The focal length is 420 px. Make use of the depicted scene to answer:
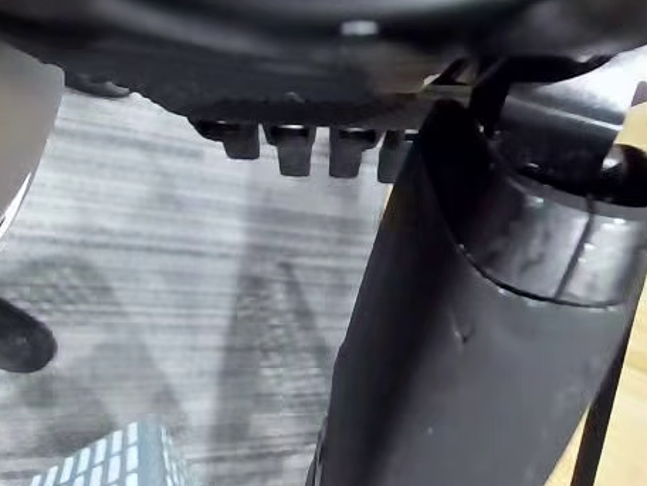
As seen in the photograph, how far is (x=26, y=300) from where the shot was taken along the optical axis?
57.3 centimetres

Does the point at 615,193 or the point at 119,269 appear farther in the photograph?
the point at 119,269

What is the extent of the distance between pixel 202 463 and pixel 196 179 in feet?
1.509

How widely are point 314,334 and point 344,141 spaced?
0.616 metres

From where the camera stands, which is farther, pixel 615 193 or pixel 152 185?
pixel 152 185

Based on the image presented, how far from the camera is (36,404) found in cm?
60.4

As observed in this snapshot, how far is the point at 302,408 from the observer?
74.2cm

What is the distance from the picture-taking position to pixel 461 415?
56 millimetres

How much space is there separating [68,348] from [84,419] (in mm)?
111

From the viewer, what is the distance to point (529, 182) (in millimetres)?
45

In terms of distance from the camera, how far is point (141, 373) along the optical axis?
64.1cm

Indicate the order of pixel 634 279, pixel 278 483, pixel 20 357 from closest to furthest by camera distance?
pixel 634 279 → pixel 20 357 → pixel 278 483

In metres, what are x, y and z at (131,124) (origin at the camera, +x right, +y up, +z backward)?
(-0.249, 0.154, -0.562)

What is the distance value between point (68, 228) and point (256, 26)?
615 millimetres

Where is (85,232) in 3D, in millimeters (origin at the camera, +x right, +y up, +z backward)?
(-312, 14, -576)

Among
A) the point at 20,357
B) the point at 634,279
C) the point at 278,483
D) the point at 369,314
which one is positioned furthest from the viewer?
the point at 278,483

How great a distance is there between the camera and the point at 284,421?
2.419 ft

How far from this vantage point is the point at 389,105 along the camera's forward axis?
0.301ft

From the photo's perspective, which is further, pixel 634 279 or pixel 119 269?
pixel 119 269

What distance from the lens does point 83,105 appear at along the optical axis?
543 mm

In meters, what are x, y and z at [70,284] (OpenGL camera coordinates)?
(-0.335, -0.055, -0.585)

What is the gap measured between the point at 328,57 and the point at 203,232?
1.956 ft

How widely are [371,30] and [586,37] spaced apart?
0.93 inches
